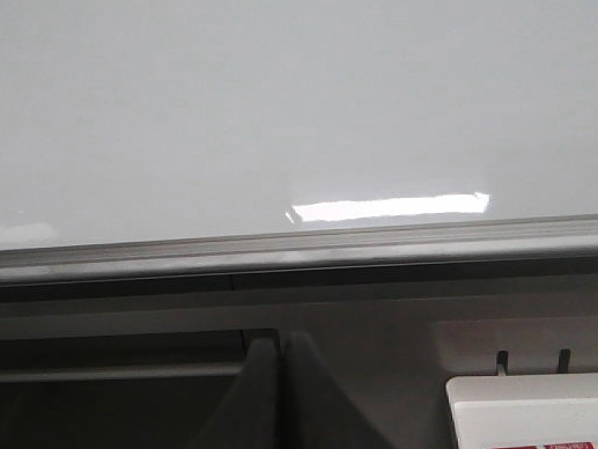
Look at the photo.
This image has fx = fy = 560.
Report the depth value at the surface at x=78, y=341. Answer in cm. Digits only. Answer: 39.8
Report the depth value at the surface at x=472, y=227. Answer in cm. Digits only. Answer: 30.8
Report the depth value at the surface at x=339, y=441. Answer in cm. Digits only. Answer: 7.6
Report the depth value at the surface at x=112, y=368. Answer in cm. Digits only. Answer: 41.2
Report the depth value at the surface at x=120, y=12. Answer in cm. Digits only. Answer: 32.8
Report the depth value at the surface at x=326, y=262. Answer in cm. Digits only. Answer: 31.3
